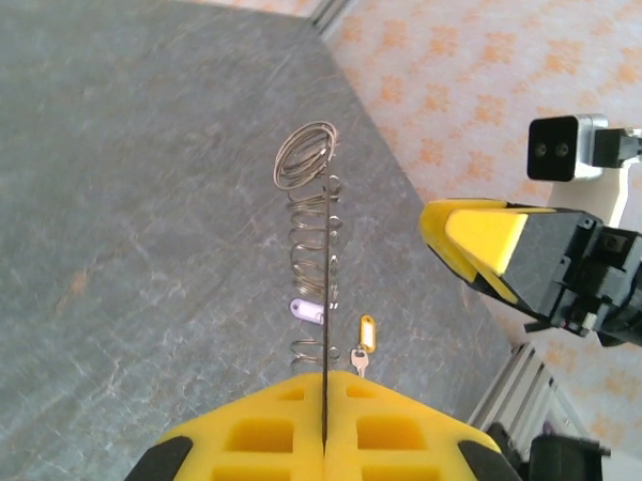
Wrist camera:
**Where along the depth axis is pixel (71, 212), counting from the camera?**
about 36.7 cm

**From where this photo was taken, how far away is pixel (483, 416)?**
about 59.6 cm

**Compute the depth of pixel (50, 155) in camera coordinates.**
about 37.7 cm

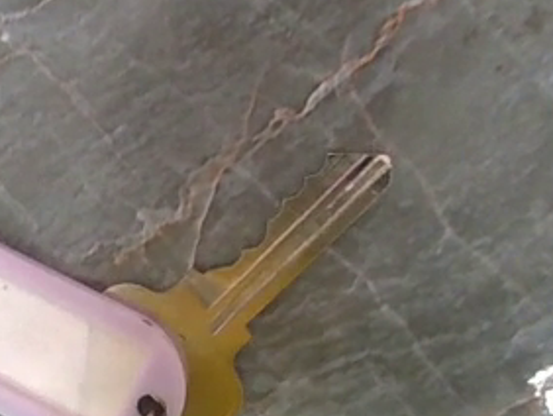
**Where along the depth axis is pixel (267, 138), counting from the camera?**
about 9.9 cm

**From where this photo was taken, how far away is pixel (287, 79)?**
about 9.8 cm

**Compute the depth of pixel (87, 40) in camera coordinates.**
about 9.6 cm

